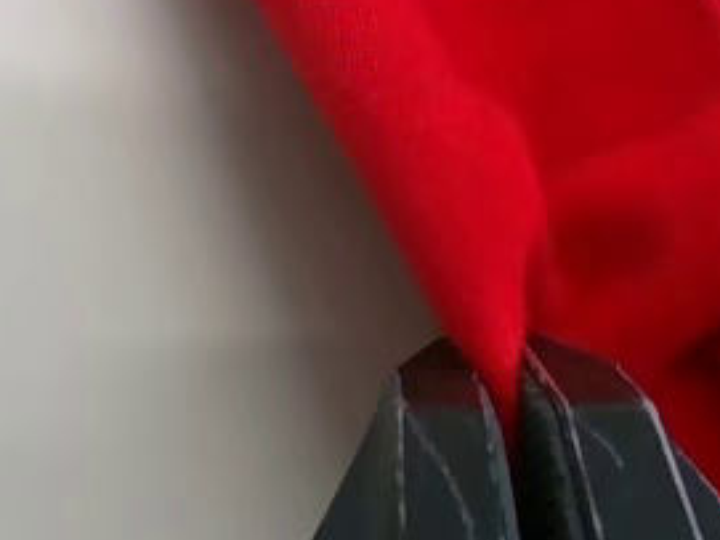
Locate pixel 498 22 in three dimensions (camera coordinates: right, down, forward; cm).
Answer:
(1.6, -2.9, 12.3)

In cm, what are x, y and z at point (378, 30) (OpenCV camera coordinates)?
(0.2, -2.3, 10.2)

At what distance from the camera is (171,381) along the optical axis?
0.104m

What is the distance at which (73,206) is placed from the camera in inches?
4.35

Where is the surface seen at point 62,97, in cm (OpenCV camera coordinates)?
(-3.3, -1.9, 11.7)

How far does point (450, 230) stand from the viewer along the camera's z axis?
89 millimetres

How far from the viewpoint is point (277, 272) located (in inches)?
4.52

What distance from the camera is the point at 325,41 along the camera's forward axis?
10.1 centimetres

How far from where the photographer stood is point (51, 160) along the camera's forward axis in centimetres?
11.3

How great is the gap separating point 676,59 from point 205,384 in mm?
66

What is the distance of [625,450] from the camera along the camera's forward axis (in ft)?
0.231

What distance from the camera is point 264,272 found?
0.114 meters

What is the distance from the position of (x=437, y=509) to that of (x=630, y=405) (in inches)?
0.70

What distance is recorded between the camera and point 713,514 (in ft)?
0.219
